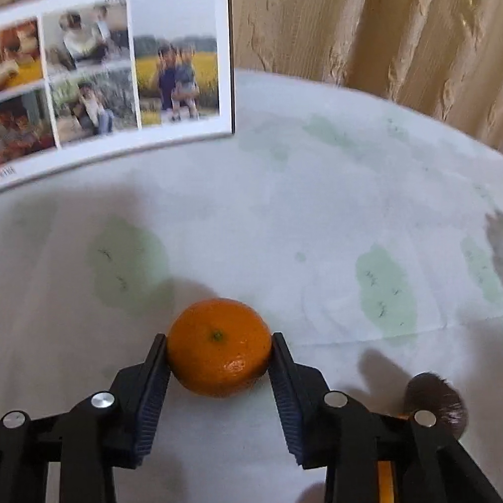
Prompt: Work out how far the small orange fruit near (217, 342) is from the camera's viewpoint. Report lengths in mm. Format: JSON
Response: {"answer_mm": 108}

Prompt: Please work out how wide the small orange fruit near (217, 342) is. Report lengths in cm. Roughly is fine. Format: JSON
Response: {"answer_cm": 4}

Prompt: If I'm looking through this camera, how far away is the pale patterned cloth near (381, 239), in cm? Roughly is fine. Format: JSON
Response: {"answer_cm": 20}

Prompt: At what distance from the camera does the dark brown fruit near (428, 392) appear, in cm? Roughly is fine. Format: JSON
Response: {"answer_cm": 10}

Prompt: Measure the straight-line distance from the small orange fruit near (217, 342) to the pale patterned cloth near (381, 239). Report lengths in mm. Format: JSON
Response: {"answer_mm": 153}

